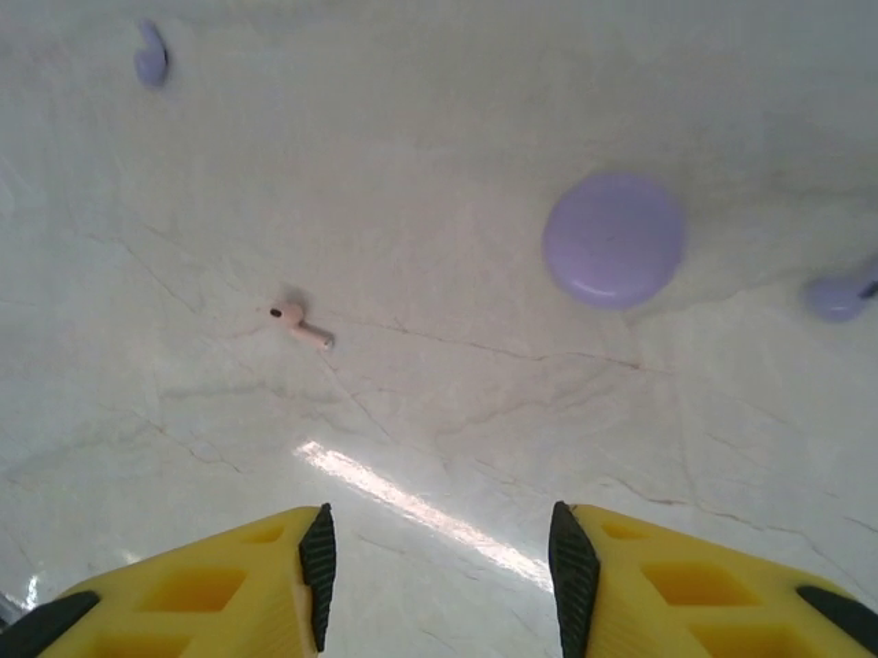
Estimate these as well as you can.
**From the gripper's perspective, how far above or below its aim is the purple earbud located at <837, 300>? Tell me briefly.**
Target offset 0.3 centimeters up.

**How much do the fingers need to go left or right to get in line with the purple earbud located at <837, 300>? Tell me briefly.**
Probably 13.3 centimeters to the right.

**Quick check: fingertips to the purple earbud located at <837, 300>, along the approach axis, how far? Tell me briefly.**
Roughly 9.7 centimeters.

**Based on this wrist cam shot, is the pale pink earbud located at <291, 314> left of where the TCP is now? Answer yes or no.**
yes

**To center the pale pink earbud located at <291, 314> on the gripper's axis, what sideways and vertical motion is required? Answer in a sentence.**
You'd move 6.7 centimeters to the left and 3.0 centimeters down.

